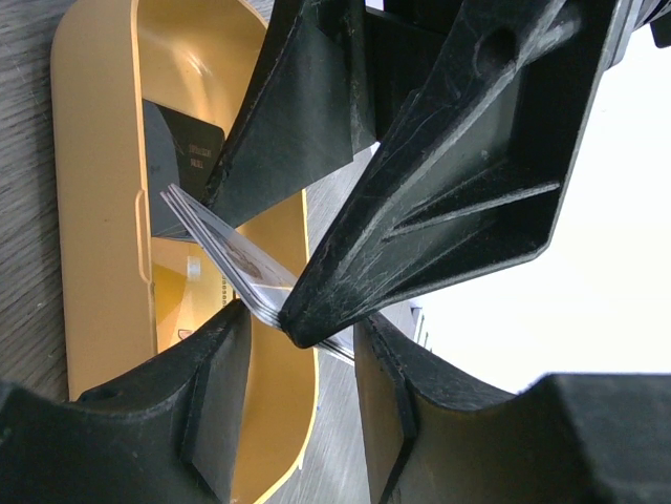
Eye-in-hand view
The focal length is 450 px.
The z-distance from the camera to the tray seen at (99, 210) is 12.5 centimetres.
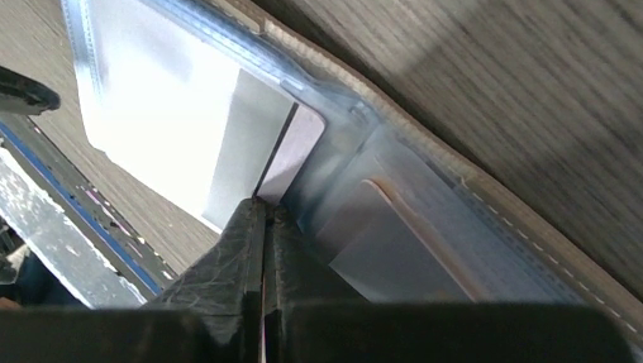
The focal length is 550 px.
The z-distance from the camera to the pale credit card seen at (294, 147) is 11.5 centimetres.
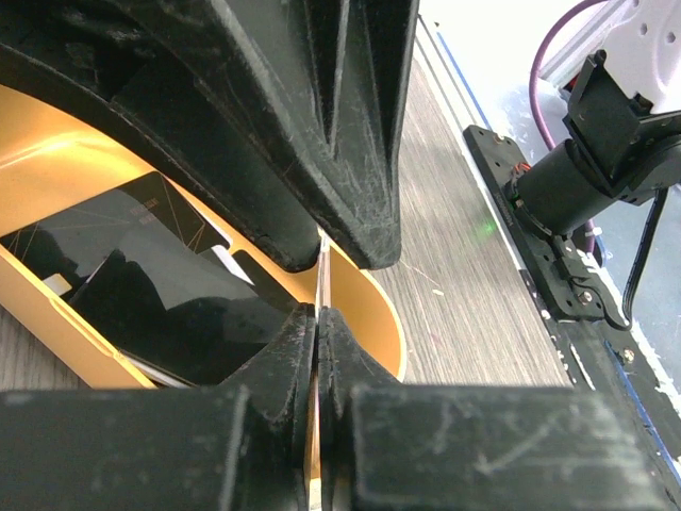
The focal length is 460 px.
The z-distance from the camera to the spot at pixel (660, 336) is 41.0 centimetres.
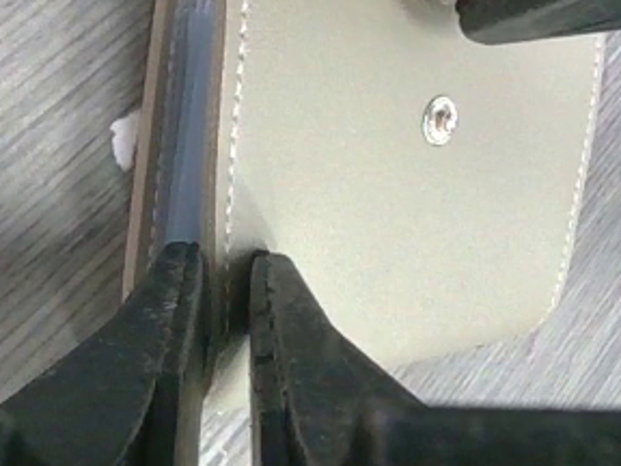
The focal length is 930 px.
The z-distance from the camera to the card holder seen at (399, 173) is 16.5 centimetres.
